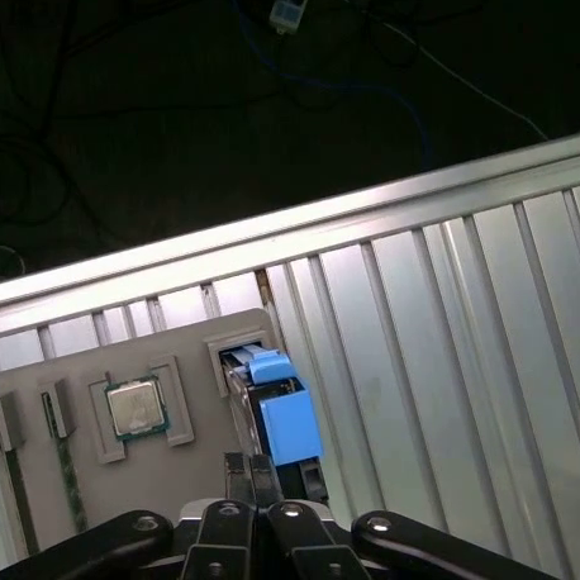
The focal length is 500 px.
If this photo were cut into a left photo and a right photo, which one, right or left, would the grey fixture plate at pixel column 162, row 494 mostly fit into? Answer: left
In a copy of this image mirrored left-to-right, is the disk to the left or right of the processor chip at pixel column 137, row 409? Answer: left
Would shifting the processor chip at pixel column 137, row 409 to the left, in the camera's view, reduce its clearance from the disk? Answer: no
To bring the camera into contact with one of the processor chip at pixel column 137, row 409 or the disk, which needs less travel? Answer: the disk
